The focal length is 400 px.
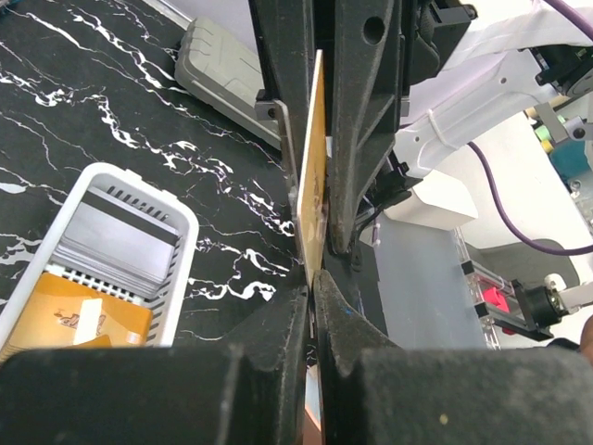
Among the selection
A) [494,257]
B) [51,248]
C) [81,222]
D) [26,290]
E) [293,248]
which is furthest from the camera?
[494,257]

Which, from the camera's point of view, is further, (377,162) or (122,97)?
(122,97)

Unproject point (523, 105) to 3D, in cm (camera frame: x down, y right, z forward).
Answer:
(-13.4, 26.0, 44.5)

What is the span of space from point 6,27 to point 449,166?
272.7 cm

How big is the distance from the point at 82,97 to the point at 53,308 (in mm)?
224

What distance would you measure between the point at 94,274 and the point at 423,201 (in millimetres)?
575

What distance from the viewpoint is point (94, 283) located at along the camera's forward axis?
12.42 inches

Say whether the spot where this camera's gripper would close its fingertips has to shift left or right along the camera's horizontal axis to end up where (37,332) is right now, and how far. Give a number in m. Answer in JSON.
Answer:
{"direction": "left", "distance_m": 0.176}

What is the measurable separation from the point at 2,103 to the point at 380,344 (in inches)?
15.61

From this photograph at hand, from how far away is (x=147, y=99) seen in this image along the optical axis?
0.468 m

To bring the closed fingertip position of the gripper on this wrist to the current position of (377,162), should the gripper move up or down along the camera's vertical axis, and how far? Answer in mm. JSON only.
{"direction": "up", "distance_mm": 47}

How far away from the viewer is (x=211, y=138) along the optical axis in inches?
20.29

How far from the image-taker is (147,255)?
1.154 ft

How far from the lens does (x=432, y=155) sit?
0.523m

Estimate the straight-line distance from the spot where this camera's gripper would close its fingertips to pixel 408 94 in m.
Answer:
0.106

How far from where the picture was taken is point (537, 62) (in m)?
0.422

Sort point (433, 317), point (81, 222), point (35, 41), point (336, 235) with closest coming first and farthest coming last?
point (336, 235) < point (81, 222) < point (35, 41) < point (433, 317)

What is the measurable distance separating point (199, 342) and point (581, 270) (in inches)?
94.89

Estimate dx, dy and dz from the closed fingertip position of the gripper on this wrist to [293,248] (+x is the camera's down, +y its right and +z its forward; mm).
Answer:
(16, -9, 380)

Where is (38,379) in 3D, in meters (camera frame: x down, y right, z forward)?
(0.013, -0.021, 0.033)

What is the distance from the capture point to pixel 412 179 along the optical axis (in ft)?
1.799

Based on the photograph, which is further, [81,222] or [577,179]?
[577,179]

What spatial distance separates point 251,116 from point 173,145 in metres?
0.128

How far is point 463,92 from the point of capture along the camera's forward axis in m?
0.491

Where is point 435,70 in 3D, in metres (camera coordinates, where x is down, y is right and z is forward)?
(-0.110, 0.101, 0.287)

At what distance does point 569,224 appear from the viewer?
2.231 meters
